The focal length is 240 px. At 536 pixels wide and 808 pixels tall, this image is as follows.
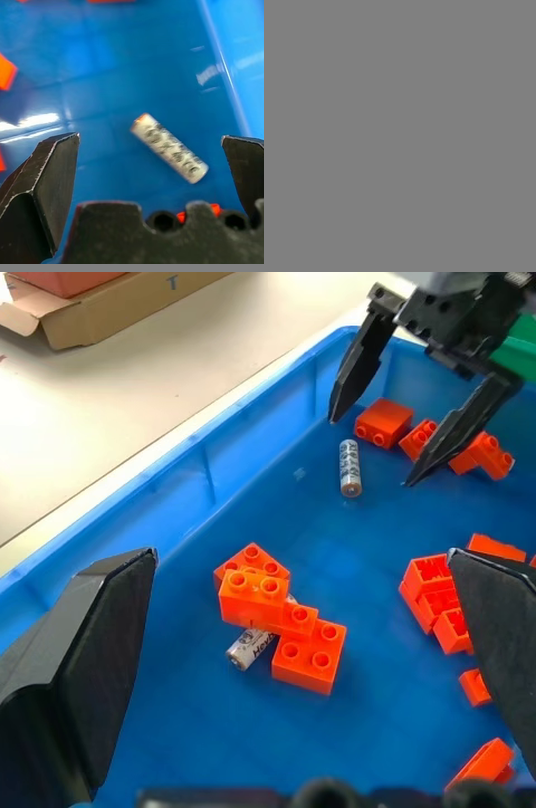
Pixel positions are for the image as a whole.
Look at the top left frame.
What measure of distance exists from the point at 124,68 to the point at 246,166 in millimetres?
106

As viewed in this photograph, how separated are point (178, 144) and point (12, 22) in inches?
5.49

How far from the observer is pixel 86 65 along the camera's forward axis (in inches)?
6.34

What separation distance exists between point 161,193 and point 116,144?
0.139 feet

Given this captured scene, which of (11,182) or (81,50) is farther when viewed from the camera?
(81,50)

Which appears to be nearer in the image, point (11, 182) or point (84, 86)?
point (11, 182)

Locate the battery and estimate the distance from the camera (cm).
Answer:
[169,147], 14.5 cm

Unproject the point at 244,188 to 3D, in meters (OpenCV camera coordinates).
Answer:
(0.043, 0.021, 0.088)

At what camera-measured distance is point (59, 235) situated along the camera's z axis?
7.1cm

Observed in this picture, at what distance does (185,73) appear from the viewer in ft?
0.541

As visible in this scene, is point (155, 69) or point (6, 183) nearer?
point (6, 183)

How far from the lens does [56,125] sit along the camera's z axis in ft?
0.498

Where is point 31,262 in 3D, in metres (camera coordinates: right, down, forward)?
(-0.027, 0.035, 0.062)

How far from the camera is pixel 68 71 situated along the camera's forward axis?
6.27 inches

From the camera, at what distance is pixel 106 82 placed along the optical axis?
0.524 feet

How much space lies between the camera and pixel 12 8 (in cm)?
16.4

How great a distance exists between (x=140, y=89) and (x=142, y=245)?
0.125 metres

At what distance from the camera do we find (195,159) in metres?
0.146
